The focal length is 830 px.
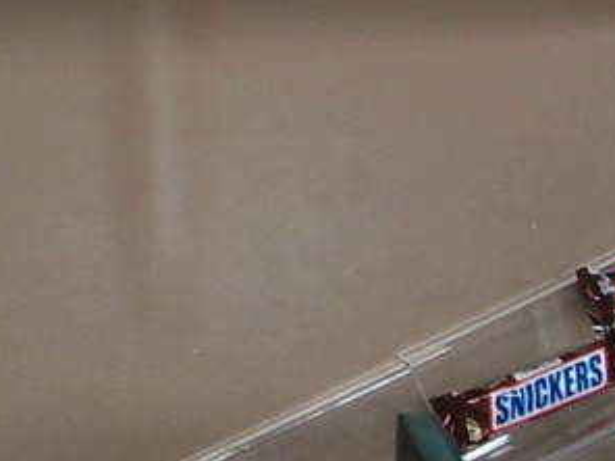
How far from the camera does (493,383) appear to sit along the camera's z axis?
22.11 inches

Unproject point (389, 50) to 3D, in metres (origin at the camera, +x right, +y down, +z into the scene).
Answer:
(0.066, -0.144, 0.658)

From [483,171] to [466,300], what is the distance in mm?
98

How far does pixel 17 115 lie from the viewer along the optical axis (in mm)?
607

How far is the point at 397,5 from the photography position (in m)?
0.68

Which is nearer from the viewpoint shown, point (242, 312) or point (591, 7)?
point (242, 312)

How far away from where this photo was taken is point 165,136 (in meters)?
0.61

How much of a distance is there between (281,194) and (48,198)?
0.17 m

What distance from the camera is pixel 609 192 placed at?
2.090ft

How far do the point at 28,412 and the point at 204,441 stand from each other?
12.3 cm

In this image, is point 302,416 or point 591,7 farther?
point 591,7

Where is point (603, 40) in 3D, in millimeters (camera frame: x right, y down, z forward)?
(235, -153, 675)

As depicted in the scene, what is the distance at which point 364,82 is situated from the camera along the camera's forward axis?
2.121 feet

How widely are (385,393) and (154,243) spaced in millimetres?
192

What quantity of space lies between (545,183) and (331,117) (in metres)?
0.17

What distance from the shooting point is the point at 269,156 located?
2.035 feet

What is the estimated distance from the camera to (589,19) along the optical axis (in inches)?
26.82

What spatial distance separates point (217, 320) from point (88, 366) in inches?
3.76

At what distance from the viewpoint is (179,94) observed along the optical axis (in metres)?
0.63

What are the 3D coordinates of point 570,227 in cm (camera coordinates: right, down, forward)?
(19.0, -0.4, 63.0)
